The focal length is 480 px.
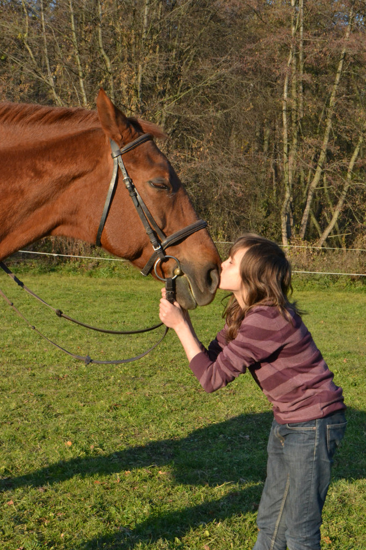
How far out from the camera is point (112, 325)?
9.02 meters

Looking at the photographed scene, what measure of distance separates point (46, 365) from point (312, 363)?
5.16 meters

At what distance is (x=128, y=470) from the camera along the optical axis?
154 inches

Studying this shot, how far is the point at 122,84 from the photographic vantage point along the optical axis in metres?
14.7

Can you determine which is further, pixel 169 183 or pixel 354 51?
pixel 354 51

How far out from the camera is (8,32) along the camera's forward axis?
14.0 meters

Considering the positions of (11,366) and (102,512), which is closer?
(102,512)

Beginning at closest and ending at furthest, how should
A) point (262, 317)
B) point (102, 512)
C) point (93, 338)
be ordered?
point (262, 317), point (102, 512), point (93, 338)

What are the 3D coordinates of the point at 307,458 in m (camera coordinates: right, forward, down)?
(0.58, 2.23, 0.85)

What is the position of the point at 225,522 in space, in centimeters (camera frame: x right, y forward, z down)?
(29, 327, 168)

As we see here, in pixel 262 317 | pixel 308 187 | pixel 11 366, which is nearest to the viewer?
pixel 262 317

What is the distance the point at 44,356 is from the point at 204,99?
11.6 meters

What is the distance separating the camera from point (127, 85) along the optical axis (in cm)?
1489

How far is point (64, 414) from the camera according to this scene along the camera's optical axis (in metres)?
5.04

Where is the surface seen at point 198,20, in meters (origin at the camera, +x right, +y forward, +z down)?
(0.49, 15.38, -8.11)

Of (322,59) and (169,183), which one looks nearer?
(169,183)

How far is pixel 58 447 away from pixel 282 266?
9.54 feet

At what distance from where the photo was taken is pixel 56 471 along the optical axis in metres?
3.86

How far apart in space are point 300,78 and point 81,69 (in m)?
7.06

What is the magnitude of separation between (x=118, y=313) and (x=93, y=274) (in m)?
5.07

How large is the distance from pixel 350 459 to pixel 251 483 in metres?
1.02

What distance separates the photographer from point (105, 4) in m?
14.3

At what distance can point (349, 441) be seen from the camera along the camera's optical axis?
4.57m
